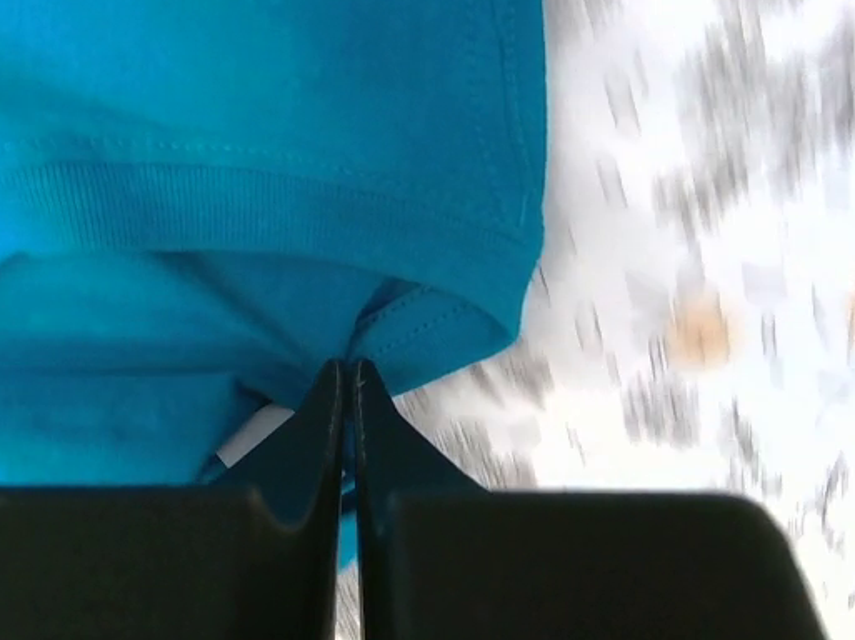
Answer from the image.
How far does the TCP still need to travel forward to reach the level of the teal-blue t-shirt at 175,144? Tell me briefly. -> Roughly 0.7in ahead of the tips.
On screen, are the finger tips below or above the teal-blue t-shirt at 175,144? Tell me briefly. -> The finger tips appear below the teal-blue t-shirt at 175,144 in the camera image.
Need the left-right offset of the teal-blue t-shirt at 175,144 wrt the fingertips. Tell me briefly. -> From here, 1.3in left.
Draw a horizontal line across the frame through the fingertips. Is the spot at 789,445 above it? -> No.
